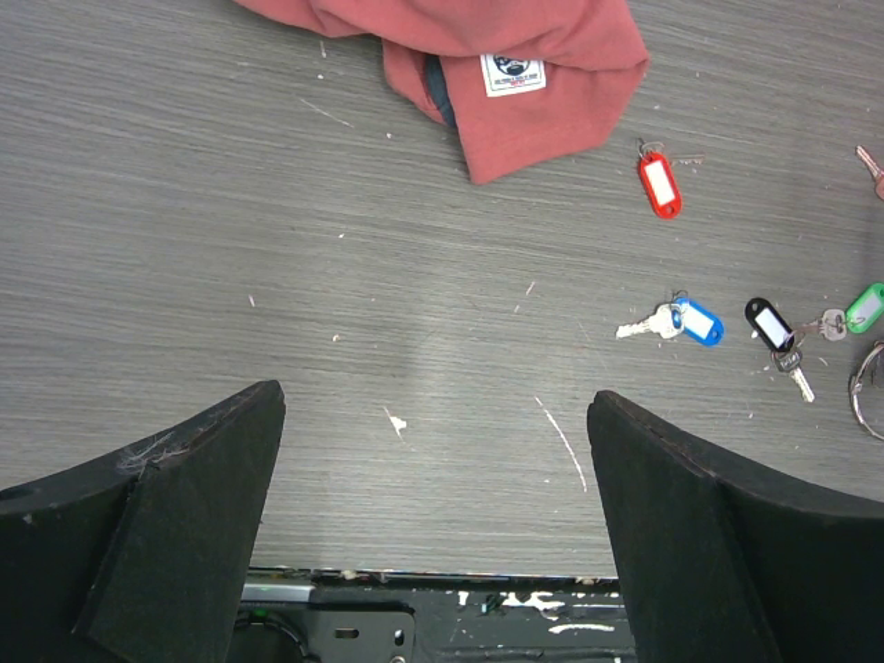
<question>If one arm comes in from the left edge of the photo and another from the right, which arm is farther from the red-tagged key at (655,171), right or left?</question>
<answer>Left</answer>
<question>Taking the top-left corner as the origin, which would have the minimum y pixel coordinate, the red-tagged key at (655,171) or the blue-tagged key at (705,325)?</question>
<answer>The red-tagged key</answer>
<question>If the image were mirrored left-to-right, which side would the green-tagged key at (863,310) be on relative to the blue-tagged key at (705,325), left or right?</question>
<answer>Left</answer>
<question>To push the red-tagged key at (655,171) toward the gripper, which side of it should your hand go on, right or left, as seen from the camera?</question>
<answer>Right</answer>
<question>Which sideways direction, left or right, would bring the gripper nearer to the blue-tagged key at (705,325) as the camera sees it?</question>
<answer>Right</answer>
